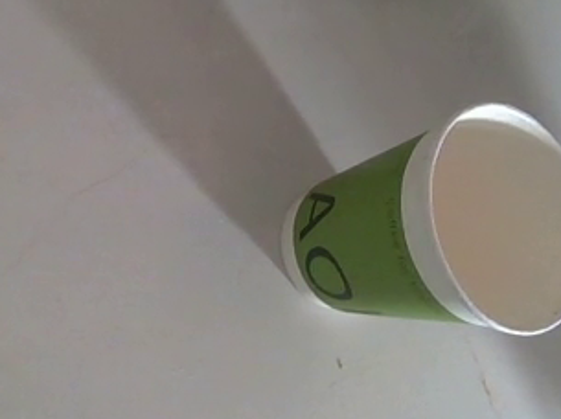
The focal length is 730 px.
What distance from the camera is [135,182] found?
1.036 ft

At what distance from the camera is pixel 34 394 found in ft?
0.910

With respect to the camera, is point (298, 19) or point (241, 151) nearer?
point (241, 151)

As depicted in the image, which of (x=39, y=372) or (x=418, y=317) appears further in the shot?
(x=418, y=317)

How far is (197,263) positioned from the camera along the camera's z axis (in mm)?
327

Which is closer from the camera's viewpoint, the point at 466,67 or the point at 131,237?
the point at 131,237

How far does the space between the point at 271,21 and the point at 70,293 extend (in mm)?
175

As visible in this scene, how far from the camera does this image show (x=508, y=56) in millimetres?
475

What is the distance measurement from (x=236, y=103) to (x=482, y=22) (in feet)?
0.648

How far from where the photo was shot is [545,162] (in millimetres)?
305

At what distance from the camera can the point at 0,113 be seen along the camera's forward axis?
286 millimetres

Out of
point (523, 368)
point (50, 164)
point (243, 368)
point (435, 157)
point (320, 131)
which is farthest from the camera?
point (523, 368)

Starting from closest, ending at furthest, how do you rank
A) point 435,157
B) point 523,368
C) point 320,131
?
point 435,157 → point 320,131 → point 523,368

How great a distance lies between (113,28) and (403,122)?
0.573 feet

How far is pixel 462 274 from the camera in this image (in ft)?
0.863

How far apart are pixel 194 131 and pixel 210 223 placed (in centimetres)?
4.4

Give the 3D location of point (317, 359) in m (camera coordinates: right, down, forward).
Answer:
(0.017, 0.071, 0.356)

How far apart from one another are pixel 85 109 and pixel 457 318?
0.570 feet

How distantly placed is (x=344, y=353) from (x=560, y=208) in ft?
0.402

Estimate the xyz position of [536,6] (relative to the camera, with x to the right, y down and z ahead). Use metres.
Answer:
(0.169, -0.137, 0.501)

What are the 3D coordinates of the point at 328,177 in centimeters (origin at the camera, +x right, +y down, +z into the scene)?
(2.4, -1.7, 37.8)

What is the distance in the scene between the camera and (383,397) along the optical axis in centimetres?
37.5

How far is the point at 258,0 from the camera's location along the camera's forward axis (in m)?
0.370
